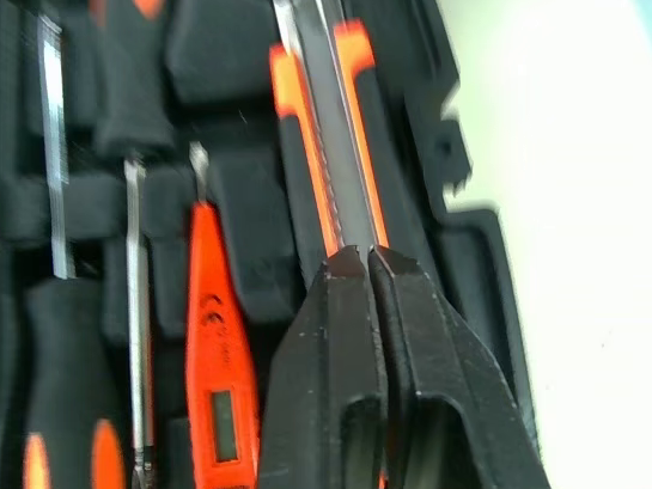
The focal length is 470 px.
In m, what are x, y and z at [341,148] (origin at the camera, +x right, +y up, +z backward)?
(0.005, 0.027, -0.132)

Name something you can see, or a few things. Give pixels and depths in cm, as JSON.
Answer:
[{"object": "utility knife", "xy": [323, 129], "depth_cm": 13.5}, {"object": "slim orange tester screwdriver", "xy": [215, 368], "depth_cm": 12.5}]

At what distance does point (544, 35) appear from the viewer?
0.569 ft

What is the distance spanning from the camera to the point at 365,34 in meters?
0.147

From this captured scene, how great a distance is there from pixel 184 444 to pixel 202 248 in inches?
2.11

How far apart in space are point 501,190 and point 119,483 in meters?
0.143

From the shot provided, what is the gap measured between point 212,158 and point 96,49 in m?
0.060

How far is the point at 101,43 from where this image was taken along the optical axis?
5.97 inches

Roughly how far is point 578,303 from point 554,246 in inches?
0.76

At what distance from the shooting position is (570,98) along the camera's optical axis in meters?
0.166

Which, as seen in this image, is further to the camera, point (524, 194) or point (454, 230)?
point (524, 194)

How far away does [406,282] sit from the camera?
0.076 meters

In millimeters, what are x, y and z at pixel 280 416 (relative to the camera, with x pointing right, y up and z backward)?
(-6, -21, -59)

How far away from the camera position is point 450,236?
0.128m

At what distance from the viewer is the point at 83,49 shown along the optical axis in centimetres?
15.7

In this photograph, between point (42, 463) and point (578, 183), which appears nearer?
point (42, 463)

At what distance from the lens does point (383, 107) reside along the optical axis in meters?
0.132

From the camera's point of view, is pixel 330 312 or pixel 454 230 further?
pixel 454 230
